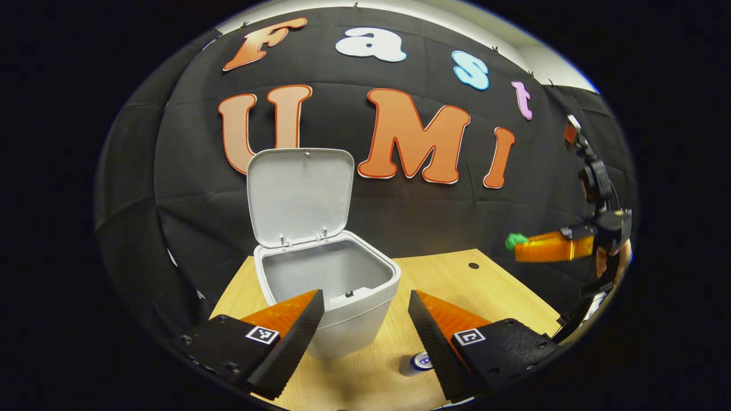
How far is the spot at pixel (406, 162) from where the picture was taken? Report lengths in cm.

55 cm

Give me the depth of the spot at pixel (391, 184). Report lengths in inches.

23 in

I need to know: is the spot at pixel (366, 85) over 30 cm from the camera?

yes

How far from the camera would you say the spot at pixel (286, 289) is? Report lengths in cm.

39 cm

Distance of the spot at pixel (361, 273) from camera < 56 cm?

yes

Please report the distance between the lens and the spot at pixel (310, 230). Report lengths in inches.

15 in

